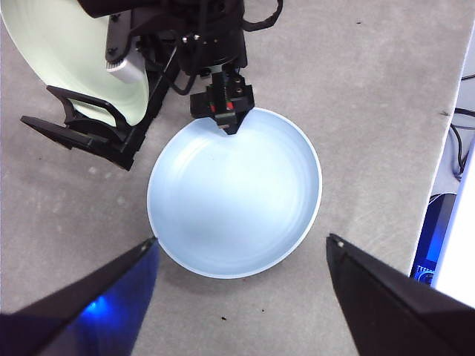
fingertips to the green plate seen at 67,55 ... 223 millimetres left, then 68 millimetres up, then 342 millimetres forward
